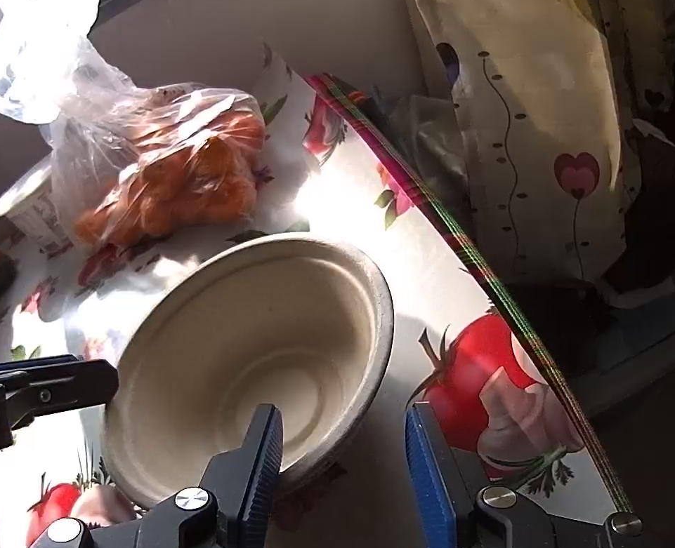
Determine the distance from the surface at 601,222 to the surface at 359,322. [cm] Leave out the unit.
28.9
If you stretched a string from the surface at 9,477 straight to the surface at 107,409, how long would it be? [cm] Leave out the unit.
17.1
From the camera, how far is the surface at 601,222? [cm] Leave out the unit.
33.5
